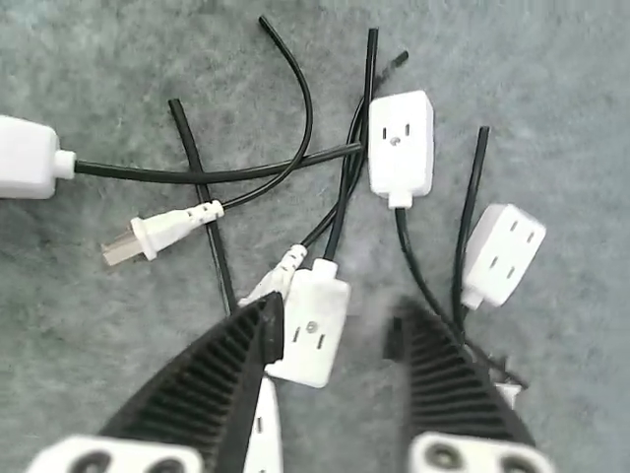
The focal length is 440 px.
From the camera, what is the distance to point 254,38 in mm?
229

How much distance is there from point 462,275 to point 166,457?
0.643ft

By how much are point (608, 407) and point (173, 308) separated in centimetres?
26.0

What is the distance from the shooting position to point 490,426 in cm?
8.0

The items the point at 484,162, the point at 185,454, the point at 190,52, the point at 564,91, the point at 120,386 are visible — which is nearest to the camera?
the point at 185,454

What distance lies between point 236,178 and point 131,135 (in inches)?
2.02

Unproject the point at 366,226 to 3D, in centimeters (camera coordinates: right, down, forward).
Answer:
(2.2, -0.6, 23.3)

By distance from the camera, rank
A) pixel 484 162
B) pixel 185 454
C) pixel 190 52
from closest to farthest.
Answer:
1. pixel 185 454
2. pixel 190 52
3. pixel 484 162

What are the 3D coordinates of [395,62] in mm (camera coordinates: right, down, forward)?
(39, -98, 250)

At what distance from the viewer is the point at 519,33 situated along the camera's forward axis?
0.281m

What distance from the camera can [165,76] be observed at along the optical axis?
0.700ft

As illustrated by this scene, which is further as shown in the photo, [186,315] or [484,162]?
[484,162]

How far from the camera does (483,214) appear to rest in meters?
0.249

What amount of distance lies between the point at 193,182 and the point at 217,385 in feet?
0.446

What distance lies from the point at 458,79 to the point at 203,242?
0.575ft

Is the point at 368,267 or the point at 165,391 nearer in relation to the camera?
the point at 165,391

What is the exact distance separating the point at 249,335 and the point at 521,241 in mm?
178

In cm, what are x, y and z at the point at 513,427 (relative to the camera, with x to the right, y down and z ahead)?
(3.4, 3.4, 8.0)

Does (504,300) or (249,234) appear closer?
(249,234)

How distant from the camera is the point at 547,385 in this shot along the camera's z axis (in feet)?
0.847

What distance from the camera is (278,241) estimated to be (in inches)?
8.64

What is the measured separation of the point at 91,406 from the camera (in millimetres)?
189

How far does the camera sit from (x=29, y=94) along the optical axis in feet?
0.642
